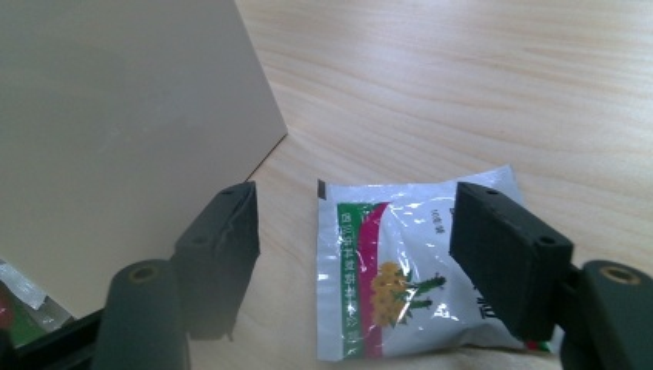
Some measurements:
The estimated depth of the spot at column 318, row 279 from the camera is 5 inches.
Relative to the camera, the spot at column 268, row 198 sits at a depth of 6 inches.
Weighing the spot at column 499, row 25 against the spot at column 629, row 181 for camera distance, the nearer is the spot at column 629, row 181.
